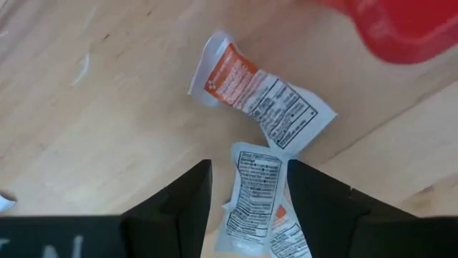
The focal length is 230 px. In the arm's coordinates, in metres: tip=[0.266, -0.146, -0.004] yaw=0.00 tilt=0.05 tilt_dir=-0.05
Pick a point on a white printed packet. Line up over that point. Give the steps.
White printed packet: pixel (242, 187)
Where the gripper would land: (251, 166)
Gap right in the picture ≈ -0.004 m
Gap up in the picture ≈ -0.012 m
Picture right, in the arm's axes = (cos(yaw), sin(yaw)) = (cos(0.00), sin(0.00)) = (1.000, 0.000)
Picture up, in the arm's axes = (-sin(yaw), cos(yaw)) = (0.000, 1.000)
Move = gap right × picture right + gap up × picture up = -0.004 × (1.000, 0.000) + (-0.012) × (0.000, 1.000) = (-0.004, -0.012) m
Goal = tip + move = (0.266, -0.146) + (-0.004, -0.012) = (0.262, -0.158) m
Distance to move = √((-0.004)² + (-0.012)²) = 0.013 m
Lined up to begin with (within 0.02 m)? 0.013 < 0.02, so yes
